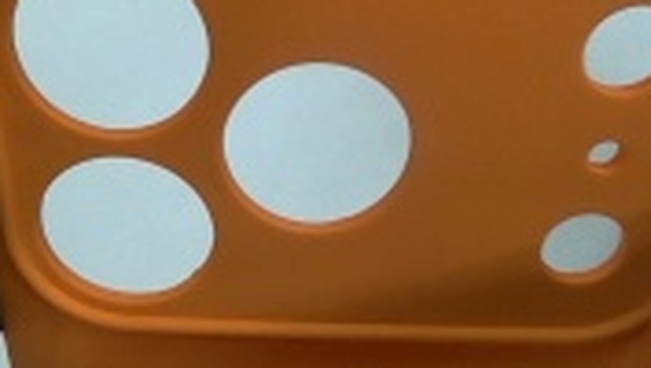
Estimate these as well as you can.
(1) Guess how far the phone case at (388, 296) is from the lens. If something is missing from the image, reply 'can't see it'.
Solution: Approximately 85 mm.
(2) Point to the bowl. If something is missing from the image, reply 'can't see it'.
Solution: can't see it
